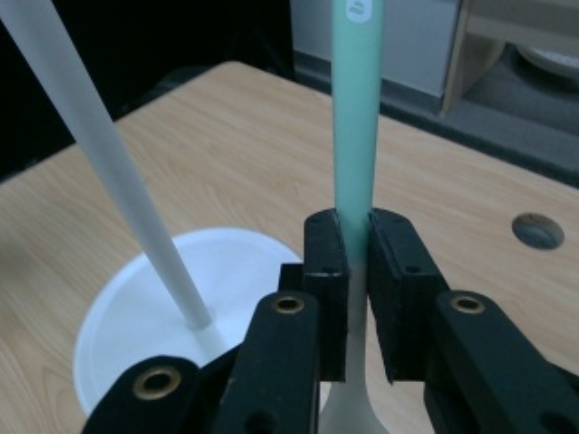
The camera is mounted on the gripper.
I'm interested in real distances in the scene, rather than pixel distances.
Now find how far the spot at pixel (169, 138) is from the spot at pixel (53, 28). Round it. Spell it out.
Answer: Thirty-nine centimetres
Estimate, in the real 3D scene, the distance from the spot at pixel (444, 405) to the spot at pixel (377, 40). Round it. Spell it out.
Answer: Seven centimetres
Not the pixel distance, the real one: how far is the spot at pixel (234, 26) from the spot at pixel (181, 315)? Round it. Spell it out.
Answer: One hundred thirty-seven centimetres
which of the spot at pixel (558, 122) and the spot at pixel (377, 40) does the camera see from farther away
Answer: The spot at pixel (558, 122)
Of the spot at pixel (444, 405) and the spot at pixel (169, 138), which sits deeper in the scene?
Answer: The spot at pixel (169, 138)
